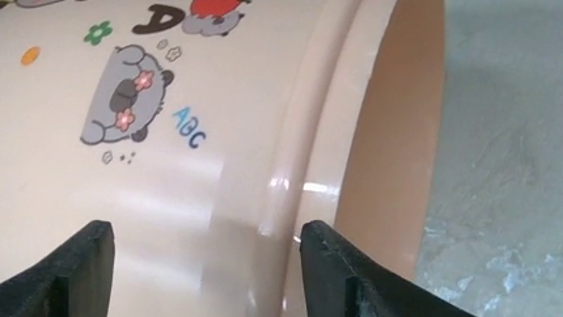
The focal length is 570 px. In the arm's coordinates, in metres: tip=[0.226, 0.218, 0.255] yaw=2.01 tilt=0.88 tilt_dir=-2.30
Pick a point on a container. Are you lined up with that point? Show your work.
Container: at (197, 104)
Spot straight below the gripper: (228, 225)
Error right in the image ~ -0.016 m
Error up in the image ~ 0.035 m
Image right, in the arm's axes = (cos(yaw), sin(yaw)) = (cos(2.01), sin(2.01)) = (-0.425, 0.905)
Image up, in the arm's axes = (-sin(yaw), cos(yaw)) = (-0.905, -0.425)
Move = error right * image right + error up * image up = -0.016 * (-0.425, 0.905) + 0.035 * (-0.905, -0.425) = (-0.025, -0.029) m
New position = tip + move = (0.226, 0.218) + (-0.025, -0.029) = (0.201, 0.189) m
Length of the move = sqrt((-0.025)**2 + (-0.029)**2) = 0.038 m
Lined up (within 0.02 m)? 0.038 >= 0.02, so no
